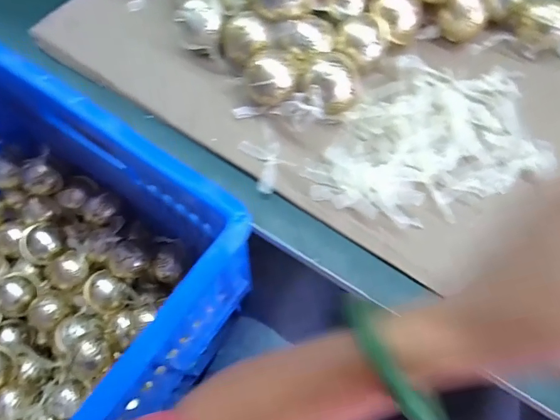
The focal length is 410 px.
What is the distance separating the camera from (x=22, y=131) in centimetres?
58.3

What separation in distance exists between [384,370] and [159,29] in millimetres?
415

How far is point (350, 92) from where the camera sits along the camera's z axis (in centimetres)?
40.1

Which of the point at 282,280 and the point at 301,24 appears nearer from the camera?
the point at 301,24

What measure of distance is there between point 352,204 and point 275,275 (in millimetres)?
200

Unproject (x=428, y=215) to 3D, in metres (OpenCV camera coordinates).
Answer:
(0.138, 0.006, 0.380)

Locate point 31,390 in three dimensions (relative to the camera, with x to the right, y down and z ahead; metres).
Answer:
(-0.358, 0.261, 0.591)

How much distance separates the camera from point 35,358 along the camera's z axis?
0.612 m

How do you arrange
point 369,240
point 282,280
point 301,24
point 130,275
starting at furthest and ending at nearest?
point 130,275
point 282,280
point 301,24
point 369,240

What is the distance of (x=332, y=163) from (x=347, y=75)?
0.086 metres

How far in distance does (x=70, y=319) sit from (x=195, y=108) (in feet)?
1.153

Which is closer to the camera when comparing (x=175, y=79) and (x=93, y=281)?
(x=175, y=79)

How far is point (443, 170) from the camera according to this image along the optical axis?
1.301 feet

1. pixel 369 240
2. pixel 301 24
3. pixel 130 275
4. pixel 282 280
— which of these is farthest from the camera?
pixel 130 275

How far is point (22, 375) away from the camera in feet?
1.935

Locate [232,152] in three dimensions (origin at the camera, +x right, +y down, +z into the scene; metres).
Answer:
(-0.048, -0.059, 0.414)

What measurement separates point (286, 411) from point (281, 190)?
0.650 ft

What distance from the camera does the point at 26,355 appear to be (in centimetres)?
60.7

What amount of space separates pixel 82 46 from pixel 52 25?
0.057 metres

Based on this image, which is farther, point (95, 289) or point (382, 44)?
point (95, 289)

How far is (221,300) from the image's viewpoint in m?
0.457

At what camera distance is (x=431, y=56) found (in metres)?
0.473

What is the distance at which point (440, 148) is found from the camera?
1.309 ft
